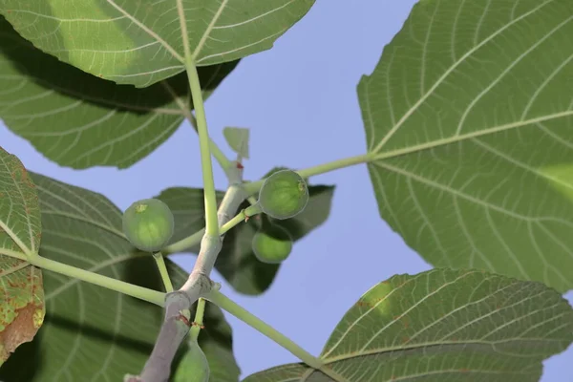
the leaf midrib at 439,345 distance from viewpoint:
62.0 centimetres
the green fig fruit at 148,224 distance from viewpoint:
54.0 centimetres
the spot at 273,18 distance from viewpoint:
60.6 centimetres
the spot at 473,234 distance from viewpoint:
70.9 centimetres
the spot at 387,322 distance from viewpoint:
60.5 centimetres
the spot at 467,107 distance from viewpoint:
69.3 centimetres
